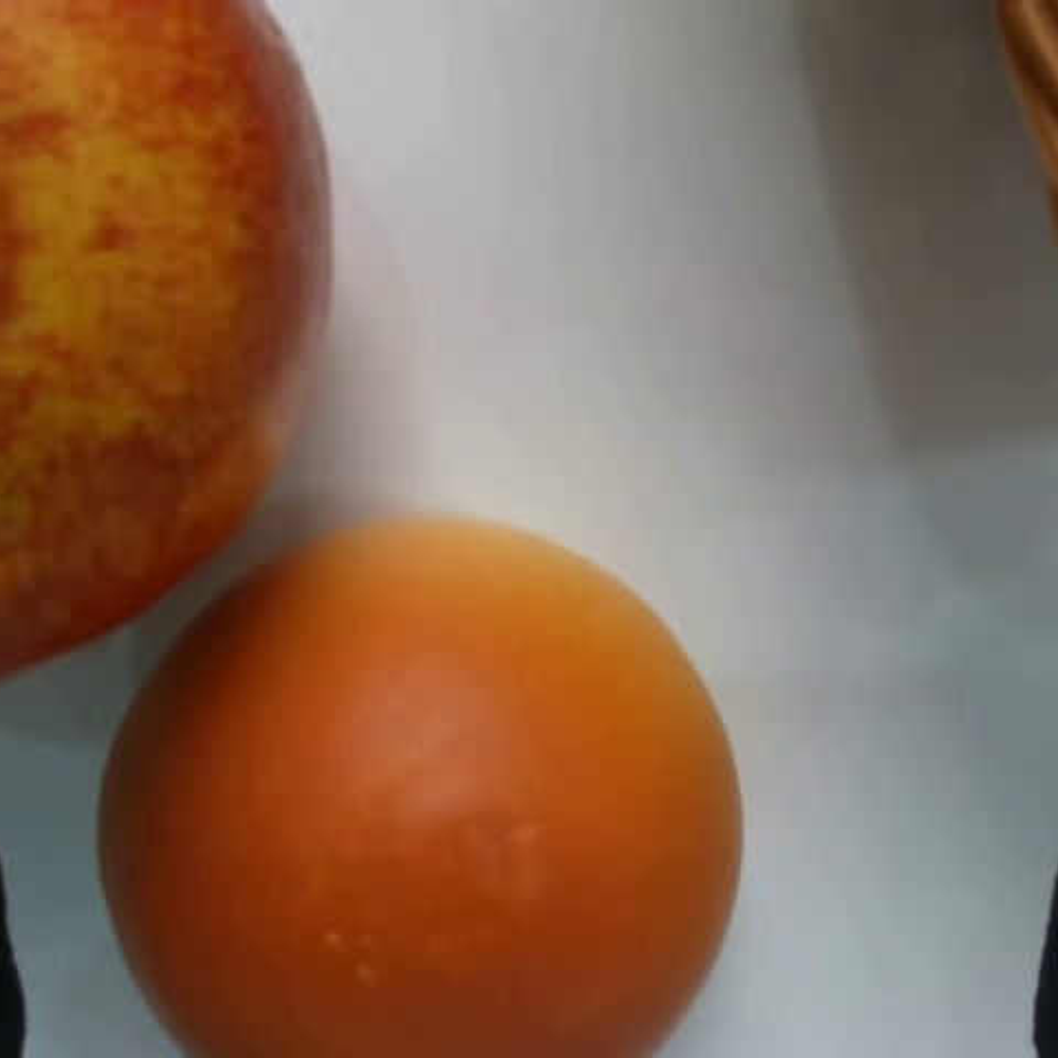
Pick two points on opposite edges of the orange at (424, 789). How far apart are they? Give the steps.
Actual span ≈ 6.4 cm
Opposite edges: (104, 789), (737, 789)
Apparent span = 737 - 104 = 633 px
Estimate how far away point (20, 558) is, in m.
0.096
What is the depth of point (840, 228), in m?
0.160
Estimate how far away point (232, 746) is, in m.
0.122
